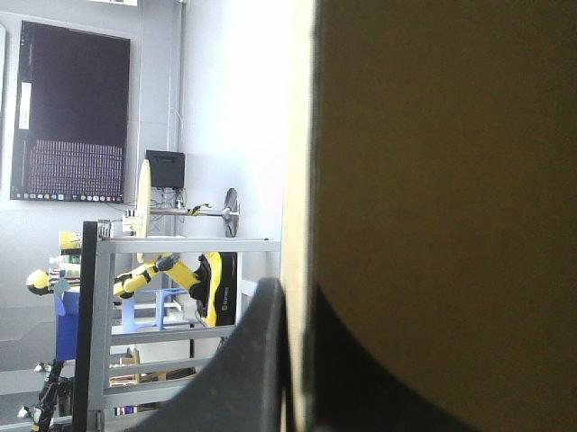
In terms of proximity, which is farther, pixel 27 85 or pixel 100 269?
pixel 27 85

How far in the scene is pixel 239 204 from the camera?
3.479 metres

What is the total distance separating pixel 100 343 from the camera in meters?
1.856

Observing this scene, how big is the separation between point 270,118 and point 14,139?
3.213 meters

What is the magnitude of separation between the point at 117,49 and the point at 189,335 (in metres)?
3.522

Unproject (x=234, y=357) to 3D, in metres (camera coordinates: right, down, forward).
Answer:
(-0.009, 0.029, 0.080)

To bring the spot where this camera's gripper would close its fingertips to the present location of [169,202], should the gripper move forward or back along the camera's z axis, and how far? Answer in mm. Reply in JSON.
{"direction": "forward", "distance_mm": 4998}

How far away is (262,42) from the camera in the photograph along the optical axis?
3381 millimetres

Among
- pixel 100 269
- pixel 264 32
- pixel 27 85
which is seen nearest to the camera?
pixel 100 269

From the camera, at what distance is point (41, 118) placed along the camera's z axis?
15.920 feet

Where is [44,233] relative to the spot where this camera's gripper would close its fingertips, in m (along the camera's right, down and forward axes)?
(-2.537, 0.389, 4.626)

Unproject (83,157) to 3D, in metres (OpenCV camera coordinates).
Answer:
(-2.225, -0.407, 4.955)

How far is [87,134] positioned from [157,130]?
751 millimetres

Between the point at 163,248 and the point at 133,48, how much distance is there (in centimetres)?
406.5

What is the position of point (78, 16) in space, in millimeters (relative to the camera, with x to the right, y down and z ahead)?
(-2346, -2023, 5127)

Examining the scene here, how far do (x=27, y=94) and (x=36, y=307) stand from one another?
2262 millimetres

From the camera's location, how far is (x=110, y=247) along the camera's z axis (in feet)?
5.965

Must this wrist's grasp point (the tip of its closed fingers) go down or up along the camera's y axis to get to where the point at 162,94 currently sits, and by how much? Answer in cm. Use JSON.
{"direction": "up", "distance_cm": 122.3}

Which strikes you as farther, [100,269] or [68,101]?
[68,101]

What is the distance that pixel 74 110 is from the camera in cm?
497.2

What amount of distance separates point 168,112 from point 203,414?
5.526 metres

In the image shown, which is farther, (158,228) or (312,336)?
(158,228)

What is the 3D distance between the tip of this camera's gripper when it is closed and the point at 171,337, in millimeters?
3436

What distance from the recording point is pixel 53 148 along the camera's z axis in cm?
486.5

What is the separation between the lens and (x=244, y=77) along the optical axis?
367.2 cm

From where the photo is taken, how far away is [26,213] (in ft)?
15.430

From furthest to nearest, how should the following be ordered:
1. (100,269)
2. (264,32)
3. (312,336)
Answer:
1. (264,32)
2. (100,269)
3. (312,336)
